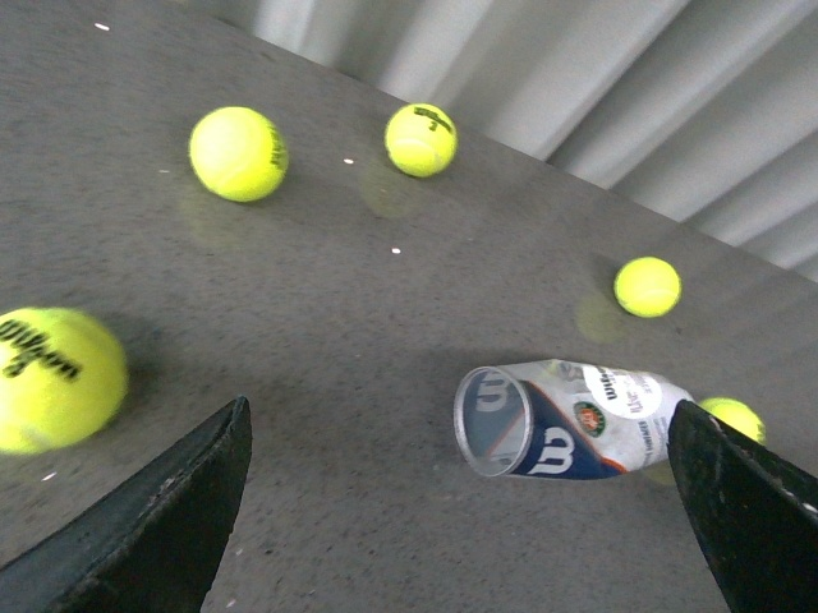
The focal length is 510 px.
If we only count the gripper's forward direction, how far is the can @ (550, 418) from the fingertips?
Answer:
Around 6.3 in
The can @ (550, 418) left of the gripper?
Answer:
No
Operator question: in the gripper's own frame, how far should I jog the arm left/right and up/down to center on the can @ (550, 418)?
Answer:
Right: 3.1 in; down: 5.6 in
